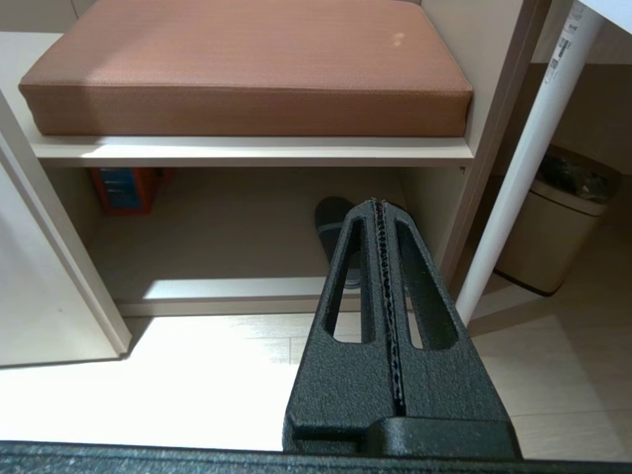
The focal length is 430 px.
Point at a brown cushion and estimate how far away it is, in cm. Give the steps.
Position in the image: (241, 66)
Edges: (31, 67), (459, 69)
Size in pixels = sqrt((459 - 31)**2 + (69 - 67)**2) = 428 px
Real size ~ 68.7 cm
Distance = focal length * real size / size in pixels = 430 * 68.7 / 428 = 69.0 cm
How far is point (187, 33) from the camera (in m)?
0.759
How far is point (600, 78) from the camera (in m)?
1.212
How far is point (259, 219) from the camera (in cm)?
108.8
